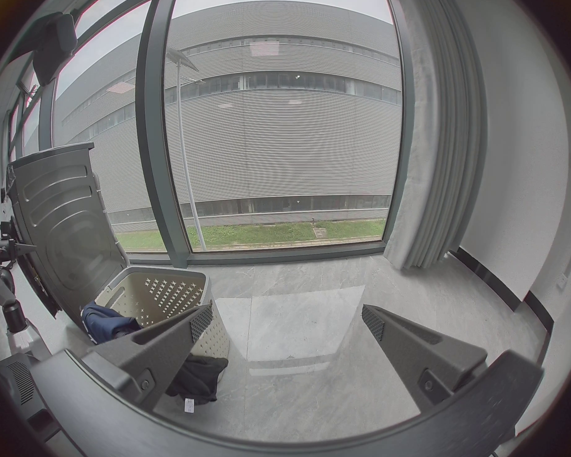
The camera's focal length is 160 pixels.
(1) The spot at pixel x=365, y=219 is how far from the camera? Reply in plain English.
Solution: Depth: 42.2 inches.
(2) Give the range difference of the spot at pixel x=324, y=285 relative to the spot at pixel x=222, y=321. Reply in plain English.
Solution: 13.5 inches more distance.
(3) The spot at pixel x=156, y=166 or the spot at pixel x=388, y=284, farther from camera? Reply in plain English.
Solution: The spot at pixel x=388, y=284 is further away.
(4) Say the depth of the spot at pixel x=278, y=366. Reply in plain English.
Solution: Around 18.9 inches.
(5) what is distance of the spot at pixel x=151, y=221 to the camera
Reply in plain English.
Solution: About 35.2 inches.
(6) how far the spot at pixel x=151, y=221 from the spot at pixel x=365, y=219
Reply in plain English.
Solution: They're about 58.4 inches apart.
(7) Work out how far the spot at pixel x=222, y=321 is from the spot at pixel x=156, y=166. Reply in plain English.
Solution: roughly 31.9 inches
